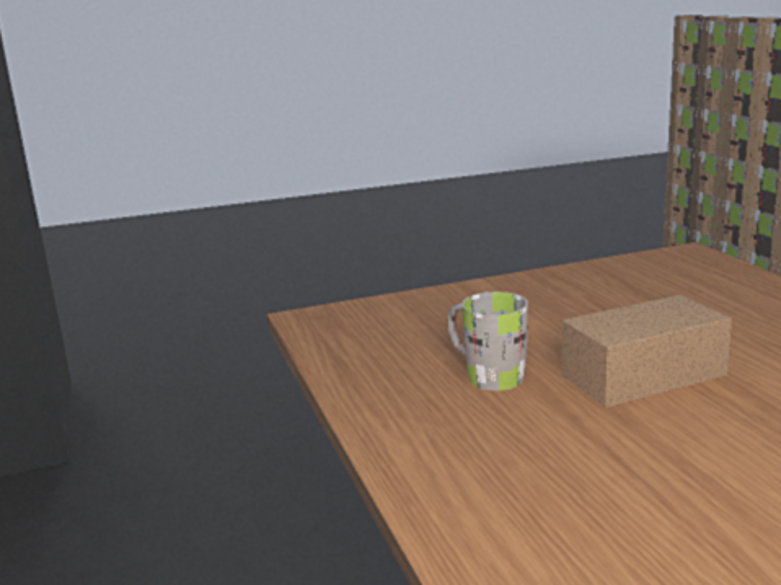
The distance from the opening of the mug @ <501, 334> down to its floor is 9.9 cm.
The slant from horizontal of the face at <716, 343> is 90°.
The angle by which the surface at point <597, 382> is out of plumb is 0°.
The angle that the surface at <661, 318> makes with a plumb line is 90°.
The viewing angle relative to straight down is 70°.
